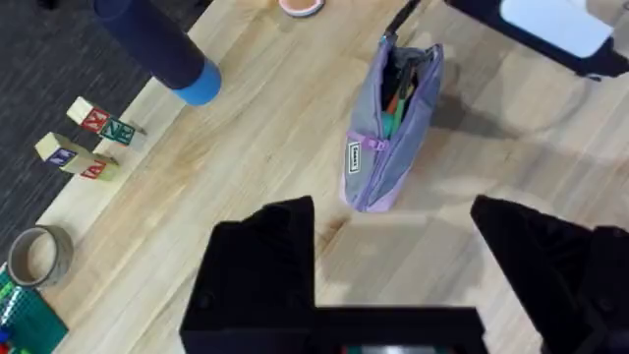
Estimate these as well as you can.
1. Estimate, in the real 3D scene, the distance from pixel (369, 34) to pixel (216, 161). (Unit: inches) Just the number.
11.8
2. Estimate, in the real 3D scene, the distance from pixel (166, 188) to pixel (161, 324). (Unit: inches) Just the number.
7.8
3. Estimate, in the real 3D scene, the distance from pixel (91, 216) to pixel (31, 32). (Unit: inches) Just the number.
72.3
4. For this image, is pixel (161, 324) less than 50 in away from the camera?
yes
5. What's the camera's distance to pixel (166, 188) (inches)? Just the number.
21.8
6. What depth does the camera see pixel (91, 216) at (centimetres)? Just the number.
56.9
